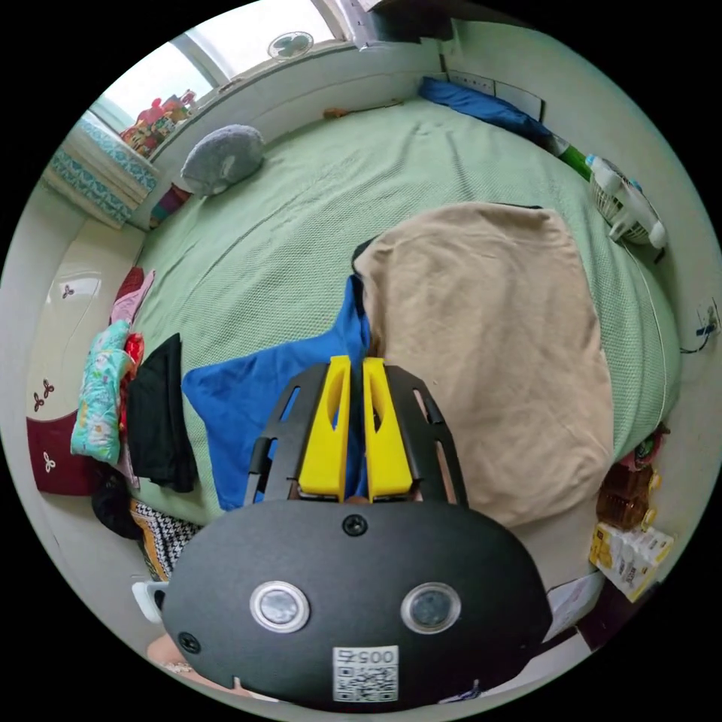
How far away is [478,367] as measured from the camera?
0.561 feet

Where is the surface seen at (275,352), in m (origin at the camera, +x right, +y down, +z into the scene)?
(-0.162, -0.024, 0.367)

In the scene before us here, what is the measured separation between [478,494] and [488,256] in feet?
0.825

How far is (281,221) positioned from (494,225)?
0.550m

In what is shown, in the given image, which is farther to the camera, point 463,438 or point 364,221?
point 364,221

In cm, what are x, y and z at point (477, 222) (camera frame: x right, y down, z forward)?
(12.6, -15.7, 17.9)

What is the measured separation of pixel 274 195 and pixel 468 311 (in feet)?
2.567

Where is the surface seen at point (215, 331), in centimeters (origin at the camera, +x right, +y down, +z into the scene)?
(-37.8, -8.6, 45.6)

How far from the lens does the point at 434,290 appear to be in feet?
0.614

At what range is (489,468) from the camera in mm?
175

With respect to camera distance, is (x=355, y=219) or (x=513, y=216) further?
(x=355, y=219)

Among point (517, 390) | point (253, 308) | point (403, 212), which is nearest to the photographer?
point (517, 390)

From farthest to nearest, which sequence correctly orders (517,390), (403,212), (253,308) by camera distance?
(253,308), (403,212), (517,390)

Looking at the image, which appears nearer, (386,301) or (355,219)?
(386,301)

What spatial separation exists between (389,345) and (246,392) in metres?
0.314

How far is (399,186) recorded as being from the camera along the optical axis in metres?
0.402

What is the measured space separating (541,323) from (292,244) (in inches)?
19.99

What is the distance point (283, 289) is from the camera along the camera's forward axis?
430mm

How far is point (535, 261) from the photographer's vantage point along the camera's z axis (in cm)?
17.9

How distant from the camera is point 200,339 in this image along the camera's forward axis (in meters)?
0.469

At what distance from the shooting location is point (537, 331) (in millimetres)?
175

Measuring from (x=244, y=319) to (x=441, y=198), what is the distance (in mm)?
531

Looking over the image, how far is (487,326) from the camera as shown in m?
0.172
